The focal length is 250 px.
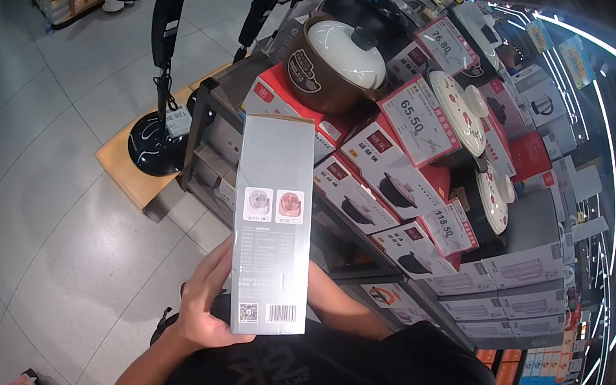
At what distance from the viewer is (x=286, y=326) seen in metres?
0.21

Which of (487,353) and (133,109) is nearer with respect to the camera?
(133,109)

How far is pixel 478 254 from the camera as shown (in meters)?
0.56

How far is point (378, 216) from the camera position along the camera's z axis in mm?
588

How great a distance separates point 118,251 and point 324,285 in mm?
1099

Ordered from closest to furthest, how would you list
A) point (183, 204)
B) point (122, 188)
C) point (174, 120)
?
1. point (122, 188)
2. point (174, 120)
3. point (183, 204)

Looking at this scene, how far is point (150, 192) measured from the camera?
970 millimetres

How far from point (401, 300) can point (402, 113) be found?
846 mm

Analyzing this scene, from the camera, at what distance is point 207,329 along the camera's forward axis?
23.4 cm

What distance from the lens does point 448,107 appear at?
0.38 m

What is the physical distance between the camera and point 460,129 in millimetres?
381

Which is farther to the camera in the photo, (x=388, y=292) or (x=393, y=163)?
(x=388, y=292)

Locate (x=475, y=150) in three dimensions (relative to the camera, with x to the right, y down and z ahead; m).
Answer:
(0.338, -0.090, 0.420)

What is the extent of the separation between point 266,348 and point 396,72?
63.9cm

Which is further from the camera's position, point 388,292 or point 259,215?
point 388,292

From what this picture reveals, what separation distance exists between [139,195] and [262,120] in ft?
3.28

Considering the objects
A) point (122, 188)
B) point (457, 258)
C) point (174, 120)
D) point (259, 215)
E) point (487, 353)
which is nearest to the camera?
point (259, 215)

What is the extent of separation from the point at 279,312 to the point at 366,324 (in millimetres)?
245

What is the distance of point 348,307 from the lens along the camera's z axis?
396mm

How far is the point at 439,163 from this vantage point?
1.600 feet

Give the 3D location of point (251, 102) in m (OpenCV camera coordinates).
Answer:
(-0.129, -0.207, 0.541)

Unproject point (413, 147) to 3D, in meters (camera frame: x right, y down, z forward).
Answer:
(0.196, -0.085, 0.433)

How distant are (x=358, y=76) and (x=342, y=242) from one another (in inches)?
29.36
